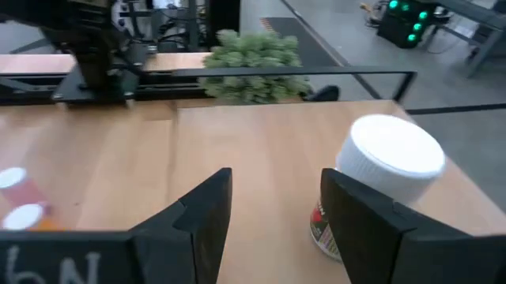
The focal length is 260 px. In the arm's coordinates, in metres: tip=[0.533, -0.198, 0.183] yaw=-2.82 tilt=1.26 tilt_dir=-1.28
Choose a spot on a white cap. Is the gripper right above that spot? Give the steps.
White cap: at (24, 217)
Spot straight below the gripper: (266, 234)
Offset right in the picture ~ -0.197 m
Offset up in the picture ~ 0.055 m
Picture right, in the arm's axes = (cos(yaw), sin(yaw)) = (cos(-2.82), sin(-2.82)) = (-0.949, -0.316)
Picture up, in the arm's axes = (-sin(yaw), cos(yaw)) = (0.316, -0.949)
Move = offset right * picture right + offset up * picture up = -0.197 * (-0.949, -0.316) + 0.055 * (0.316, -0.949) = (0.204, 0.010) m
New position = tip + move = (0.533, -0.198) + (0.204, 0.010) = (0.737, -0.188) m
Length of the move = sqrt(0.204**2 + 0.010**2) = 0.204 m
Lined up (within 0.02 m)? 0.204 >= 0.02, so no
